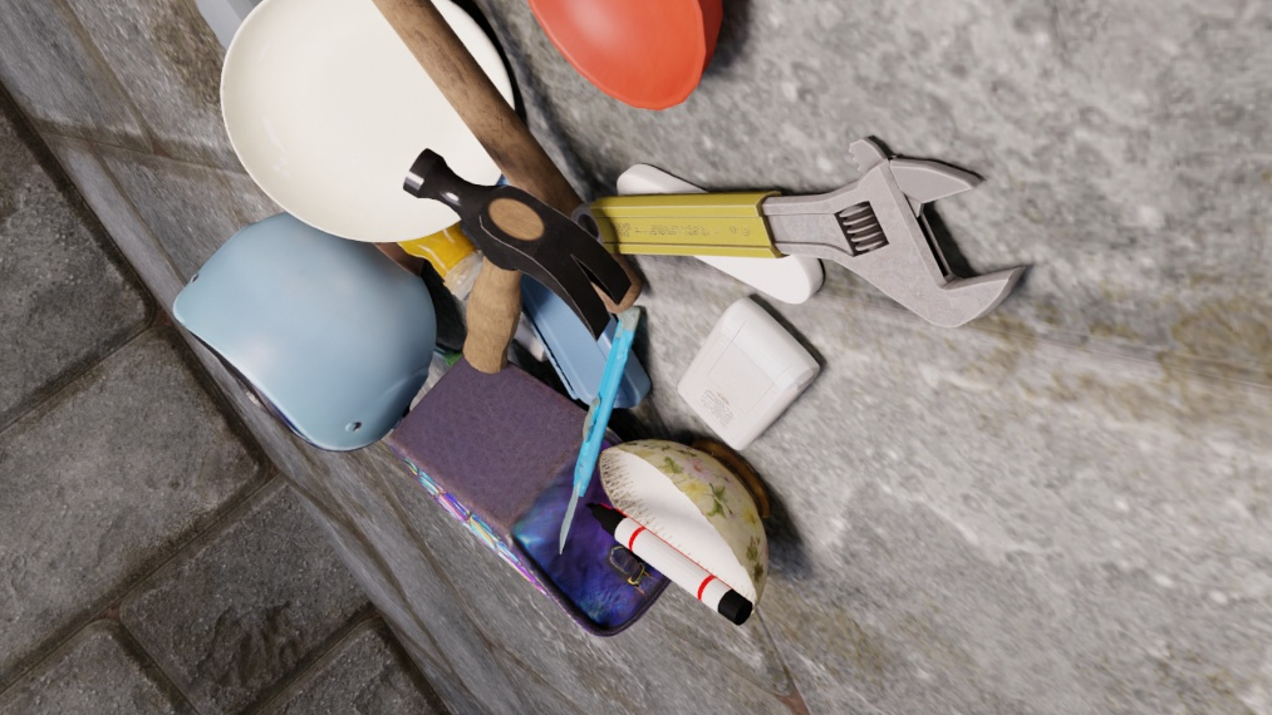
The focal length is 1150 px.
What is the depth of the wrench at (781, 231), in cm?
56.0
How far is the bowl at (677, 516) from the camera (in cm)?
79.3
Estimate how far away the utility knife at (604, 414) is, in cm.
79.0
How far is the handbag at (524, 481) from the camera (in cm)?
95.0
